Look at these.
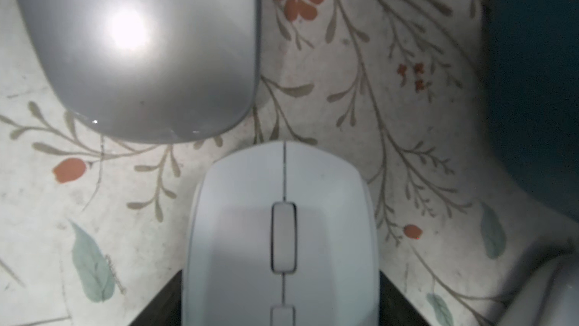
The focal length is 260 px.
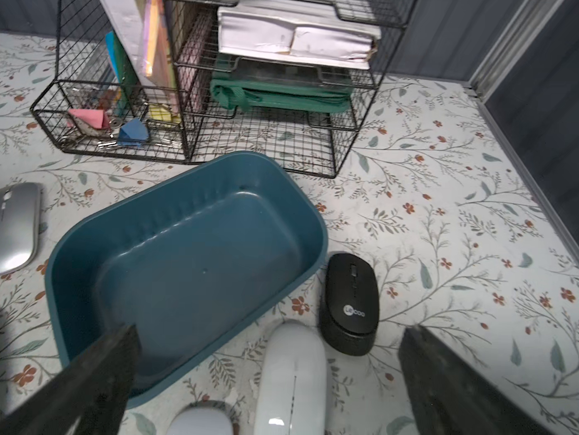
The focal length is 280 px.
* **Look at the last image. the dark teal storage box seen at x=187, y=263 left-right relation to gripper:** left
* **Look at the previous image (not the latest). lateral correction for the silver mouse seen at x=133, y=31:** 1.4 inches left
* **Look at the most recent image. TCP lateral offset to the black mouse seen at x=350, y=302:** 3.0 inches right
